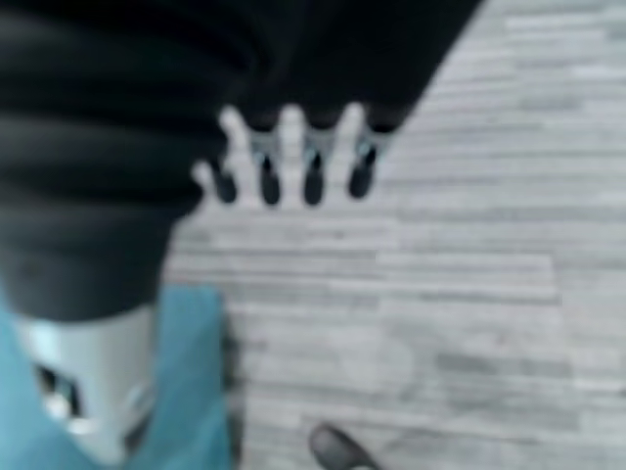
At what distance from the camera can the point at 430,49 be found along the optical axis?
70 millimetres

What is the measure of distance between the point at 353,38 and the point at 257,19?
0.020 metres

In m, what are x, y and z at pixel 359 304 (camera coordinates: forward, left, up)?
(0.550, -0.109, -0.096)

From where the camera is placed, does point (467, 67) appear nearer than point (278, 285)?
No

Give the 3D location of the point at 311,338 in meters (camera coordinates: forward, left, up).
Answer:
(0.542, -0.023, -0.155)

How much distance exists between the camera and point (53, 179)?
0.207 ft

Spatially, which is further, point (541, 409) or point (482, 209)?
point (482, 209)

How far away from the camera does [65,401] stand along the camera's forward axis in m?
0.123

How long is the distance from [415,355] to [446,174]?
14.02 inches

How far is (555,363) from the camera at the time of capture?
0.476 meters

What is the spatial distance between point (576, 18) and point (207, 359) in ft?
3.618

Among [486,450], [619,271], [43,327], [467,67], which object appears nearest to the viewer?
[43,327]

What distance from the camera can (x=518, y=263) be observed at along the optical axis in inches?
21.09

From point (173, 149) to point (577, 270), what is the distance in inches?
26.51

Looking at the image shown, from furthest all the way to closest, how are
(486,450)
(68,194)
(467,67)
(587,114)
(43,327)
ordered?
1. (467,67)
2. (587,114)
3. (486,450)
4. (43,327)
5. (68,194)

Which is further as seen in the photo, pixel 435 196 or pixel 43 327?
pixel 435 196

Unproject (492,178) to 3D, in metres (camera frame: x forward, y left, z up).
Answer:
(0.599, -0.375, 0.138)

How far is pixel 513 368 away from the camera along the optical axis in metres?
0.482

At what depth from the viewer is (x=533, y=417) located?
458 mm

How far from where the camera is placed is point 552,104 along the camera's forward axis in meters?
0.638

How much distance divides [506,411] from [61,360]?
572 millimetres

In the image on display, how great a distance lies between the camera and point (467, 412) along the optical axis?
0.473 metres
